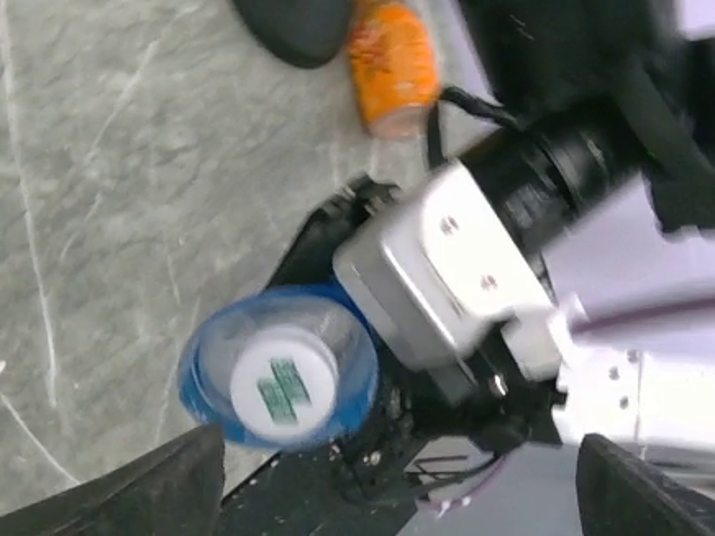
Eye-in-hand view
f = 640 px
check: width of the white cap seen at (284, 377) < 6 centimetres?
yes
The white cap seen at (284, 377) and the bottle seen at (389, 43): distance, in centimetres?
40.8 centimetres
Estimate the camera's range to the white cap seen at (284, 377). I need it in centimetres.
18.1 centimetres
